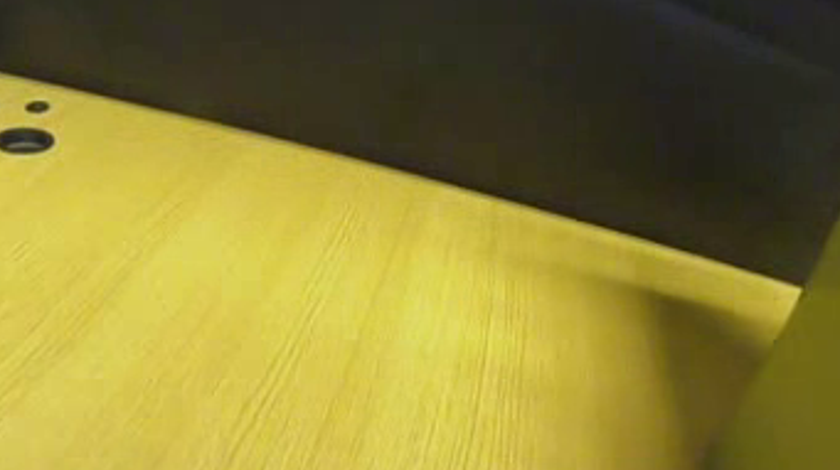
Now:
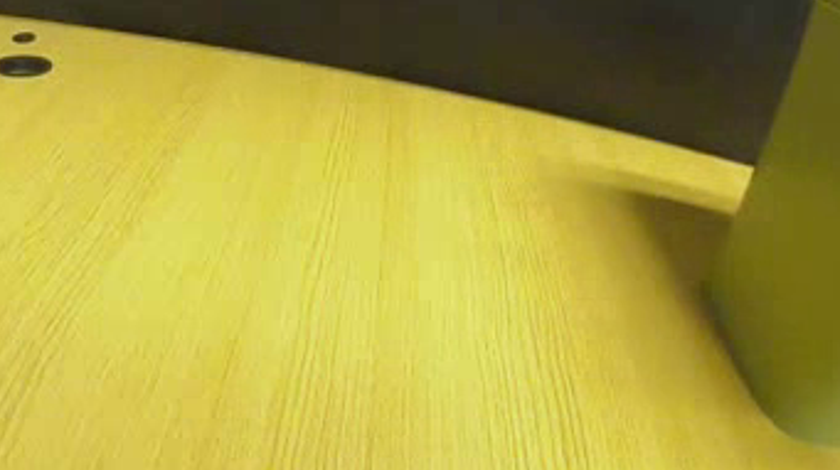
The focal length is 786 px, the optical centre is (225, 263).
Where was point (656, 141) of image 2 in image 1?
[700, 258]
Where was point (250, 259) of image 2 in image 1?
[182, 387]
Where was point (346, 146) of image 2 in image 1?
[338, 252]
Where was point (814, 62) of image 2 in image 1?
out of view
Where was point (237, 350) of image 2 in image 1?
out of view
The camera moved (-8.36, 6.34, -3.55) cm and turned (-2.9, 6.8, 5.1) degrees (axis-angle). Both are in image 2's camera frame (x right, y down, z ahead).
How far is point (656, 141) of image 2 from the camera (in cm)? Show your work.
Match in image 1: (700, 258)
Lens distortion: too large to triangulate
Estimated depth ≈ 71.9 cm
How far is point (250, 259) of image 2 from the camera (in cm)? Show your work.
Match in image 1: (182, 387)
Lens distortion: too large to triangulate
Estimated depth ≈ 46.7 cm
